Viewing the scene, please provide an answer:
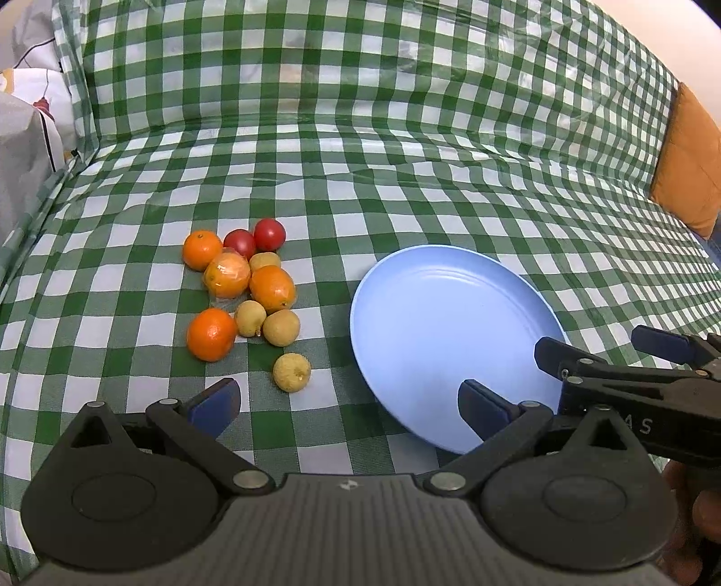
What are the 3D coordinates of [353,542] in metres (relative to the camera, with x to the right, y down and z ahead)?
(0.000, 0.039, 0.044)

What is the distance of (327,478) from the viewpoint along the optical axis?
61 mm

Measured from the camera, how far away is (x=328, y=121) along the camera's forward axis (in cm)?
49.8

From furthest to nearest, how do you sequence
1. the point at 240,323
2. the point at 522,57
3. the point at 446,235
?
the point at 522,57, the point at 446,235, the point at 240,323

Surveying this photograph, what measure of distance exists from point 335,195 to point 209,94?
11.15 inches

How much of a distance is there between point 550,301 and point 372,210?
0.232 metres

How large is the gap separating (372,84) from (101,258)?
1.527ft

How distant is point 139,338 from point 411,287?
24.0 centimetres

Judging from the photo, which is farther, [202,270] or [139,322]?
[202,270]

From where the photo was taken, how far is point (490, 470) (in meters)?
0.061

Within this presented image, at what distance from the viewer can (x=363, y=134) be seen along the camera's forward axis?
0.481 metres

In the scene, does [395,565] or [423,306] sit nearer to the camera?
[395,565]

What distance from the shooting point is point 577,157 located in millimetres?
599

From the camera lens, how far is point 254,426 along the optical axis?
20.8 cm

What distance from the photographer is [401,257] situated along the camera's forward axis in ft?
0.988

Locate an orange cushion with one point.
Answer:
(690,171)

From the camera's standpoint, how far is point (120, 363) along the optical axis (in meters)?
0.215

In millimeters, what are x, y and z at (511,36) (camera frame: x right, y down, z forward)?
(294, -486, 420)
